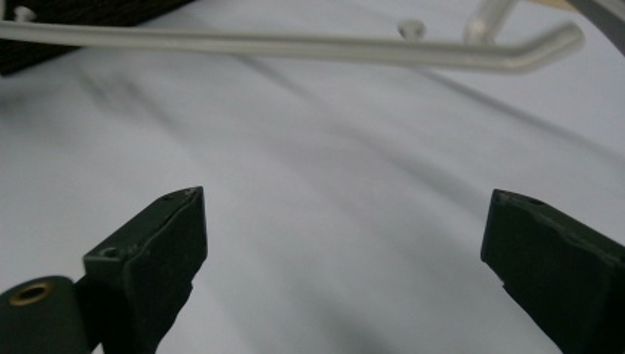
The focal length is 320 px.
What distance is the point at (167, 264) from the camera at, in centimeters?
about 6.9 centimeters
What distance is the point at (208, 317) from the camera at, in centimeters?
about 16.1 centimeters
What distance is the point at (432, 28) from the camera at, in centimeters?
about 30.4 centimeters
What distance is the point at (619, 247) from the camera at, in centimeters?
about 6.2 centimeters
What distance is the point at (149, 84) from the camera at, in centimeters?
about 29.3 centimeters
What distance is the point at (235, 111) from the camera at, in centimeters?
about 25.7 centimeters
